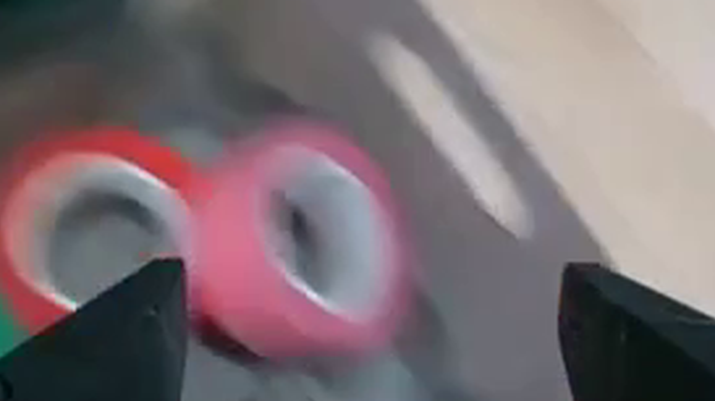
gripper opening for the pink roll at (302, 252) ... 5.6 cm
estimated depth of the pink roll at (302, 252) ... 22.7 cm
